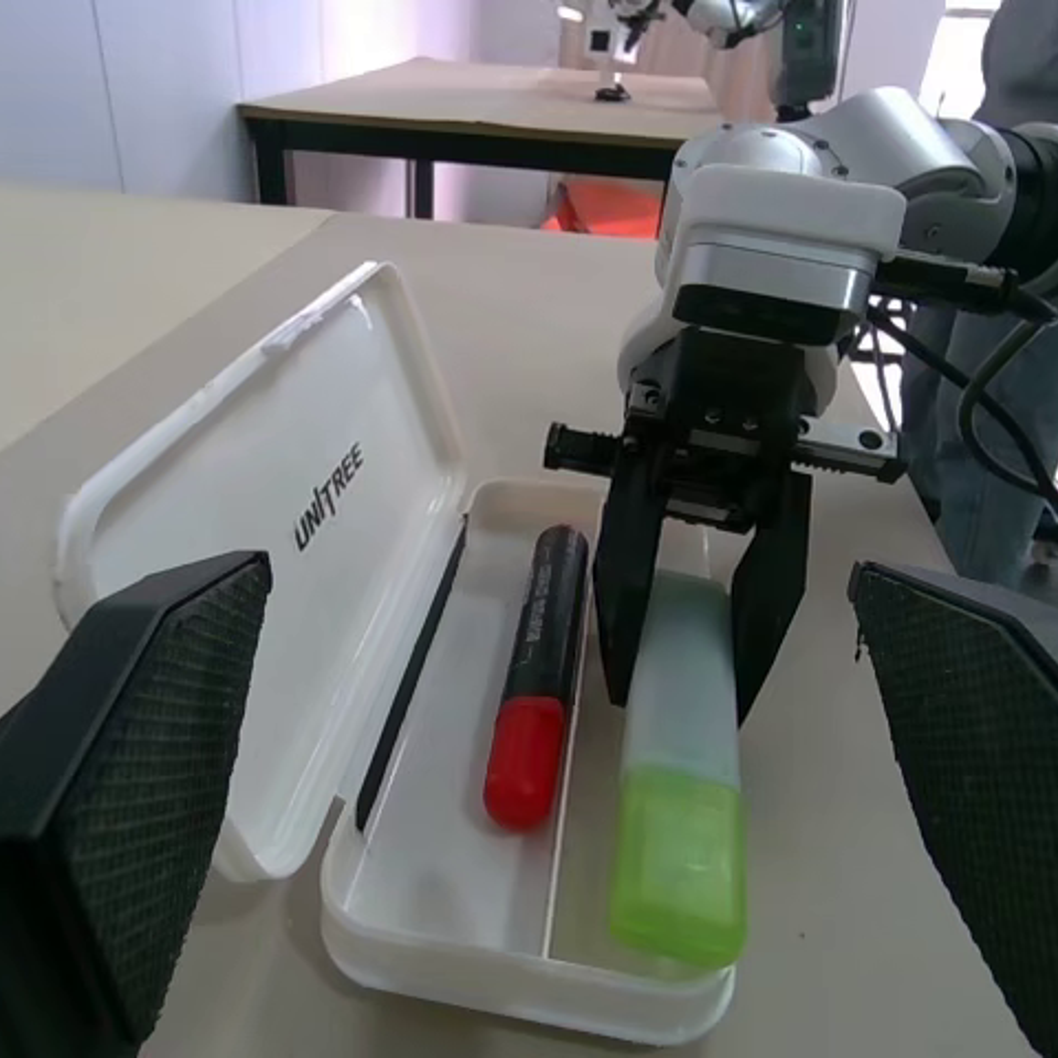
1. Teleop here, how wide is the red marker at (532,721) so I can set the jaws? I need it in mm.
19 millimetres
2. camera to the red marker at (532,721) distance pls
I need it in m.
0.217 metres
